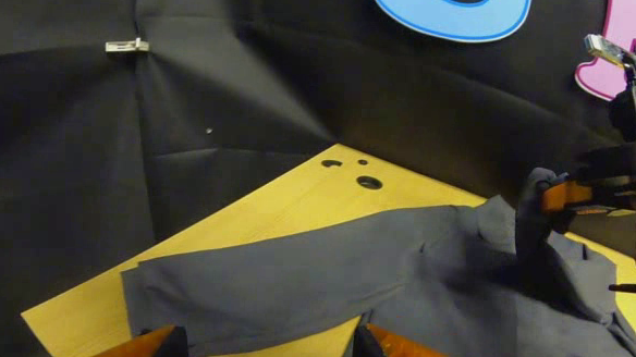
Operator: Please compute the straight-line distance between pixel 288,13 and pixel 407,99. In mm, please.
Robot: Estimated: 328 mm.
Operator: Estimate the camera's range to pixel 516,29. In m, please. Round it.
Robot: Maybe 0.48 m.
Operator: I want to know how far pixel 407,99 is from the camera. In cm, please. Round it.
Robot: Somewhere near 67 cm.
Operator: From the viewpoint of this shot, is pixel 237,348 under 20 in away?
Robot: Yes
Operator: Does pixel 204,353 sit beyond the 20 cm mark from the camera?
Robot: Yes
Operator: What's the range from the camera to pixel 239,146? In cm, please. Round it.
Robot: Roughly 83 cm.
